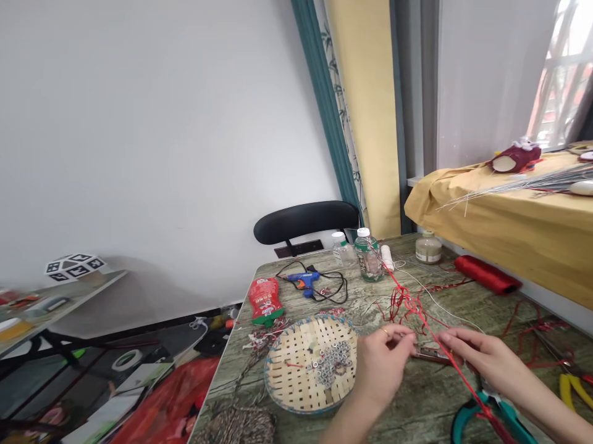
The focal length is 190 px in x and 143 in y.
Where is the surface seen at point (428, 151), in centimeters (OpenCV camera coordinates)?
(37.7, -27.4, 50.0)

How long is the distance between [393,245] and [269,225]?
0.52 m

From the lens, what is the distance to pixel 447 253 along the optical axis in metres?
0.56

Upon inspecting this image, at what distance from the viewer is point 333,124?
65.9 cm

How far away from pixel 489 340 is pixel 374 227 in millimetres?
556

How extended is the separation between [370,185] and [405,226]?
0.30m

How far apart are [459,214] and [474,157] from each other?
0.27 metres

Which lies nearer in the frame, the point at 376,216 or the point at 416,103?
the point at 416,103

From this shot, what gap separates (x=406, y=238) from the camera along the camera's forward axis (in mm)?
725

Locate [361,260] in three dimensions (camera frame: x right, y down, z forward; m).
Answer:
(0.174, 0.137, 0.500)

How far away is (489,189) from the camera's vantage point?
33.2 cm

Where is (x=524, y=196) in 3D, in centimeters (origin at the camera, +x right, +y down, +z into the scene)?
(39.1, -5.9, 26.7)

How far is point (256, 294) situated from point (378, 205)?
548 millimetres

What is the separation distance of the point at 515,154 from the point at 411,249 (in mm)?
450

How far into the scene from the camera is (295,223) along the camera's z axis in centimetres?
87.0

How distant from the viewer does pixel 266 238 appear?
89.6 cm

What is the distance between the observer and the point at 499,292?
35.9 centimetres

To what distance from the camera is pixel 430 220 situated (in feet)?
1.72

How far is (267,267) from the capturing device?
79.5 cm
